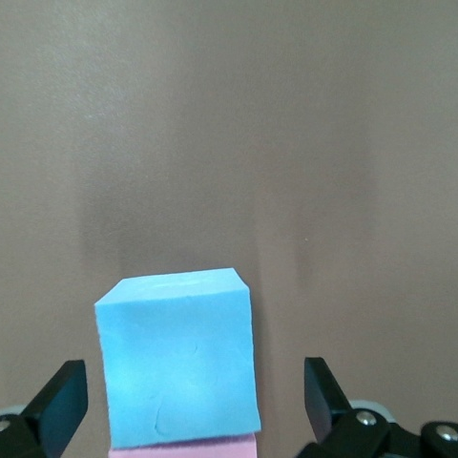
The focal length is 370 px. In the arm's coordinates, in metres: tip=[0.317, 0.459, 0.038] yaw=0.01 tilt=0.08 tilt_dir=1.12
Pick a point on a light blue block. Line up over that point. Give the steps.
Light blue block: pixel (176, 366)
Going straight down, the gripper lands at: (195, 364)
Gap right in the image ≈ -0.007 m
Gap up in the image ≈ 0.007 m
Image right, in the arm's axes = (cos(yaw), sin(yaw)) = (cos(0.01), sin(0.01)) = (1.000, 0.010)
Image up, in the arm's axes = (-sin(yaw), cos(yaw)) = (-0.010, 1.000)
Move = gap right × image right + gap up × image up = -0.007 × (1.000, 0.010) + 0.007 × (-0.010, 1.000) = (-0.007, 0.007) m
Goal = tip + move = (0.317, 0.459) + (-0.007, 0.007) = (0.310, 0.466) m
Length of the move = √((-0.007)² + 0.007²) = 0.010 m
Lined up before the move (within 0.02 m)? 0.010 < 0.02, so yes
